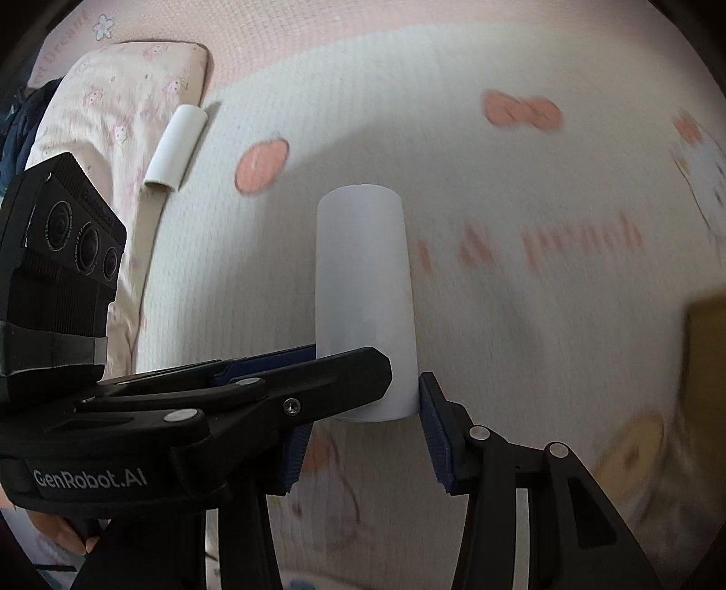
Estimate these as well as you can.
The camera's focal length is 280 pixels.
Operator: Please verify whether the lens is less than 40 cm from the spot at pixel (452,72). Write 1 for yes and 0 for no.
Robot: 1
Operator: The spot at pixel (518,303) and the spot at pixel (200,188): which is further from the camera? Answer in a sentence.
Robot: Ranking the spot at pixel (518,303) and the spot at pixel (200,188) by depth, the farther comes out as the spot at pixel (200,188).
Operator: Find the real distance, not the image one, between the spot at pixel (518,303) and the spot at pixel (505,366). In cm, please. Answer in a sentence.
Robot: The actual distance between the spot at pixel (518,303) and the spot at pixel (505,366) is close to 3.2 cm.
Operator: Does the spot at pixel (131,282) lie farther from the camera than the spot at pixel (330,402)? Write 1 for yes and 0 for no.
Robot: 1
